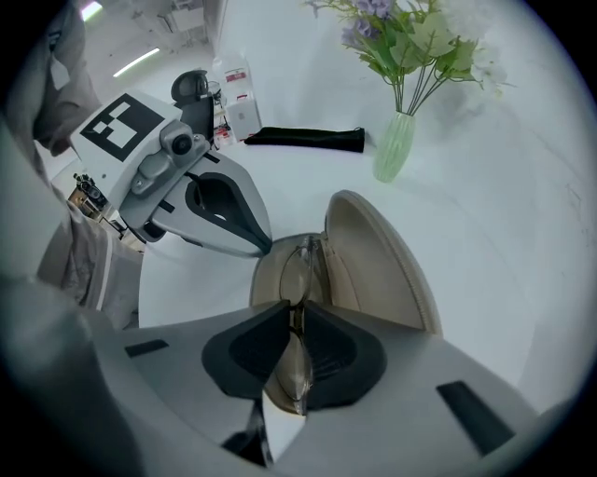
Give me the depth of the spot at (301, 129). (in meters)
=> 0.372 metres.
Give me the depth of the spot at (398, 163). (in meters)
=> 0.195 metres.
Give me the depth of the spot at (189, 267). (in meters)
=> 0.172 metres.
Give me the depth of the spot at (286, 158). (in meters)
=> 0.305 metres.
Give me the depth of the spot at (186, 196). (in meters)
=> 0.098 metres.
